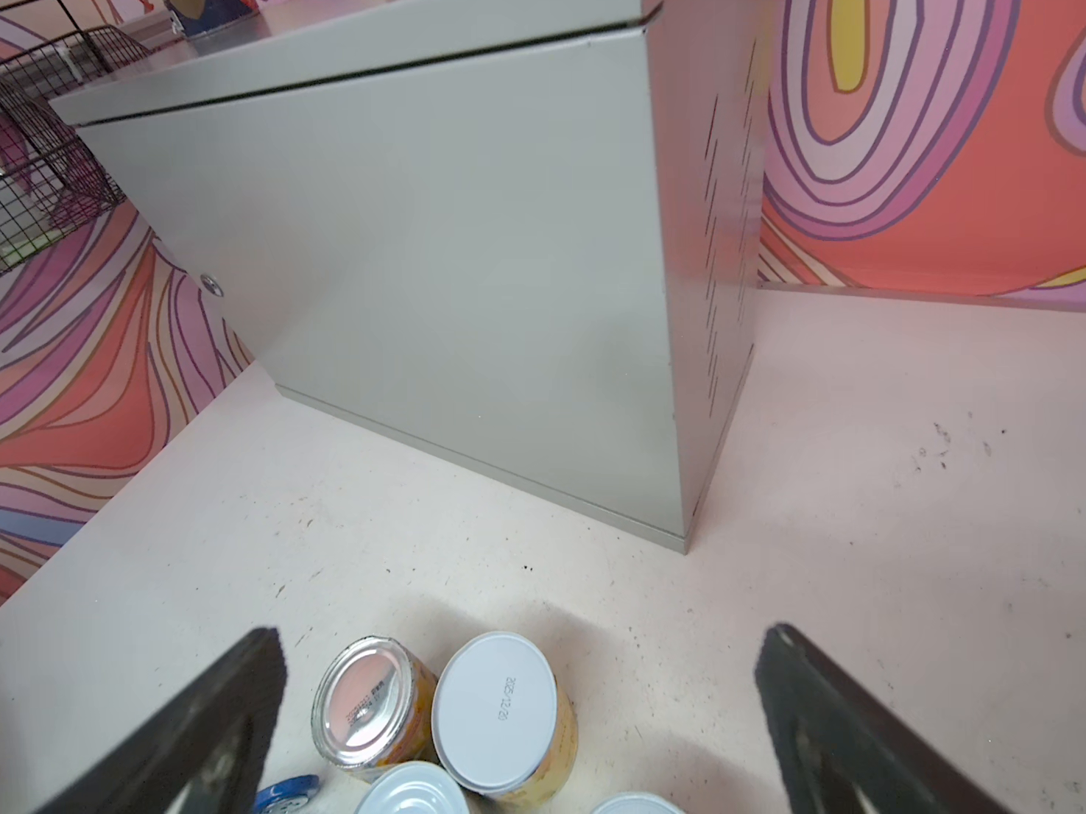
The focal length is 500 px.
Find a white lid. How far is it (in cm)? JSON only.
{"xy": [497, 692], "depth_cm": 28.9}
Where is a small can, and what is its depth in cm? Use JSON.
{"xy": [374, 698], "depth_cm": 29.1}
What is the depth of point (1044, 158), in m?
0.40
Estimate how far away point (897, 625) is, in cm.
30.8
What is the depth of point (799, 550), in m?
0.35
